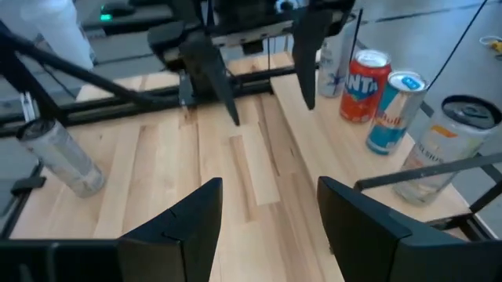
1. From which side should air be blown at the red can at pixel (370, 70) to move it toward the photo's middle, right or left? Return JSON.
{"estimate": "right"}
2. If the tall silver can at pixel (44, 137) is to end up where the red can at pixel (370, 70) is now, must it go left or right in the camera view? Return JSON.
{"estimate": "right"}
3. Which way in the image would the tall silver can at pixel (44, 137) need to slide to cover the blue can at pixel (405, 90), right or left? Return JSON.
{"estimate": "right"}
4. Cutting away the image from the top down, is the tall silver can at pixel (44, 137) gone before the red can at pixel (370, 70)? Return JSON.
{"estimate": "no"}
